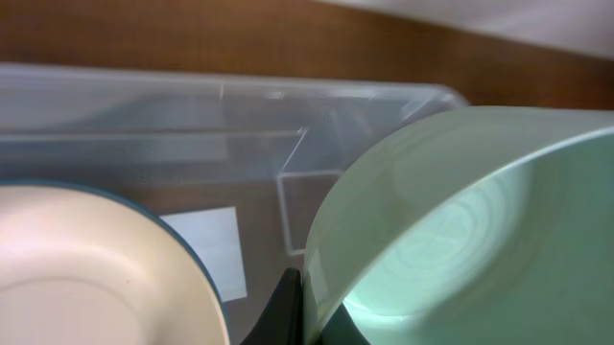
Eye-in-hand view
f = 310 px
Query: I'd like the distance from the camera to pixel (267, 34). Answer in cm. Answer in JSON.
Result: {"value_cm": 32.8}
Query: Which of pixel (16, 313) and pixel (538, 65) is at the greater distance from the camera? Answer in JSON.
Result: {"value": "pixel (538, 65)"}
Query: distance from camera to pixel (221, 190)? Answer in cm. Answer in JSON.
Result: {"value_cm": 26.3}
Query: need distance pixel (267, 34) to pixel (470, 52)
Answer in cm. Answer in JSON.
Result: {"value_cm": 30.0}
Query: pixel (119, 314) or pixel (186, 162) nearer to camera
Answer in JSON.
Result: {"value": "pixel (119, 314)"}
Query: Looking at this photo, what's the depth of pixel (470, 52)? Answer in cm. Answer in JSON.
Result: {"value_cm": 44.3}
